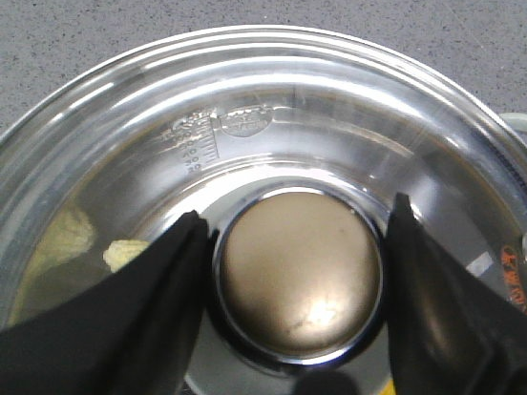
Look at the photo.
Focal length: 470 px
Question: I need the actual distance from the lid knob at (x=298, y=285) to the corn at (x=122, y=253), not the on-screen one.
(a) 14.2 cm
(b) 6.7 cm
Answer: (a)

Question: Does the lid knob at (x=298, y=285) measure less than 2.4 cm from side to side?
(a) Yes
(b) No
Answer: (b)

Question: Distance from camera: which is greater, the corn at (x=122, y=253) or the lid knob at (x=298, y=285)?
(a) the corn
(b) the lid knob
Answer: (a)

